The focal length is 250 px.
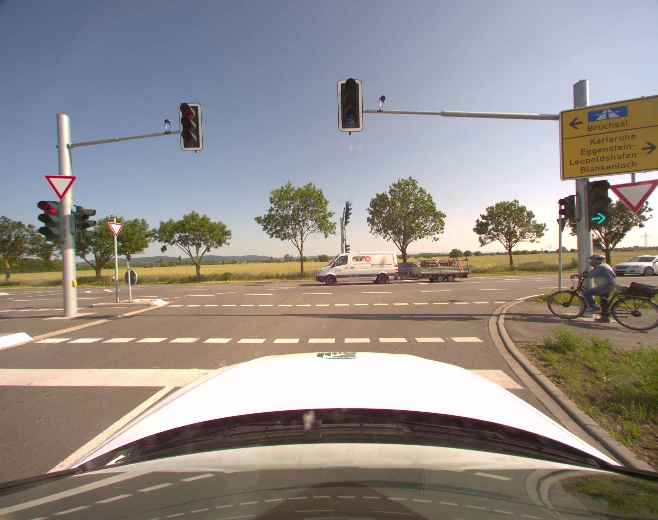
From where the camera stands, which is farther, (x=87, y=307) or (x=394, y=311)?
(x=87, y=307)

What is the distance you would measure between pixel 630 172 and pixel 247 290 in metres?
15.9

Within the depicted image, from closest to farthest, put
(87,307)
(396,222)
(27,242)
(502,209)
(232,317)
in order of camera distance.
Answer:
(232,317)
(87,307)
(396,222)
(502,209)
(27,242)

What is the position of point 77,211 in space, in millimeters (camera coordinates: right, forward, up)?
(-8006, 7702, 1447)

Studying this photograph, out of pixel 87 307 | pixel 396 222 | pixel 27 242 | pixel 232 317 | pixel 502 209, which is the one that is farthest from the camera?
pixel 27 242

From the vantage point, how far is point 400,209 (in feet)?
110

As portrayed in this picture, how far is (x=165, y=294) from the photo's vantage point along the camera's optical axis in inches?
541

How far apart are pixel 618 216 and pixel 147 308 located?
48.7 metres

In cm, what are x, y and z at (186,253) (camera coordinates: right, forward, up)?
(-1979, 3317, 71)

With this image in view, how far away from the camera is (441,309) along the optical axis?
24.9 ft

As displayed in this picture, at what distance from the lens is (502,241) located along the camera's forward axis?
34144 mm

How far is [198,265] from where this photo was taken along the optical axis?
3372 centimetres

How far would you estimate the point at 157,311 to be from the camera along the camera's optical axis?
806 centimetres

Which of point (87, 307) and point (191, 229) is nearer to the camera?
point (87, 307)

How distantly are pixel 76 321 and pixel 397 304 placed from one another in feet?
30.6

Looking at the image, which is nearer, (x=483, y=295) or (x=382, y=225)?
(x=483, y=295)

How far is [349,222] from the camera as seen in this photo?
21.8 meters

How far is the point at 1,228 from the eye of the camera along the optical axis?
3404 centimetres

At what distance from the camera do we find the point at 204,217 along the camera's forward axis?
32.9 meters

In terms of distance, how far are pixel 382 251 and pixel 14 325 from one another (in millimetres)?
16274

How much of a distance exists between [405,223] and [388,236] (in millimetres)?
3160

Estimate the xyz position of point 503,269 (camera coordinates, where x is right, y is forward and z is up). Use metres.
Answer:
(22.93, 33.21, -1.44)

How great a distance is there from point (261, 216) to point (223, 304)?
23019 mm
